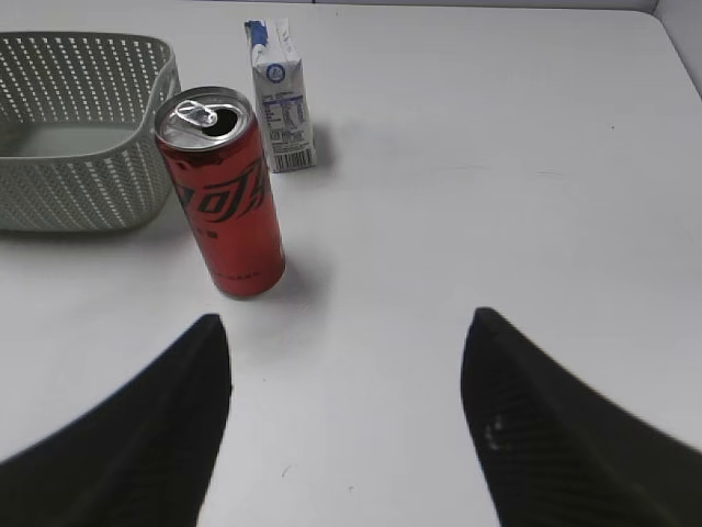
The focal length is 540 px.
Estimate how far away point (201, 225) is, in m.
0.321
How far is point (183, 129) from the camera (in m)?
0.286
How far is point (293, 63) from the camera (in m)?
0.388
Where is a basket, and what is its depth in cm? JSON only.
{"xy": [88, 176], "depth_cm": 35.8}
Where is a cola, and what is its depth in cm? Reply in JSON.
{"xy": [224, 203], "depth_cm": 30.7}
